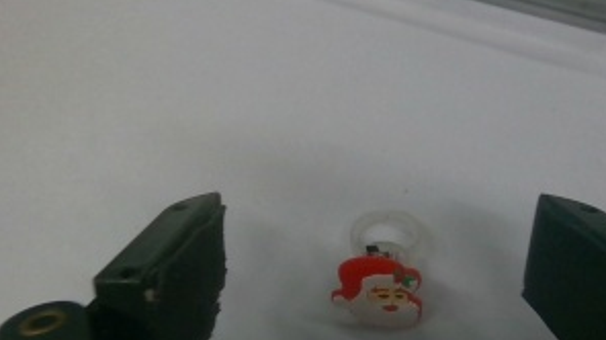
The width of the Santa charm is 2.0 cm.
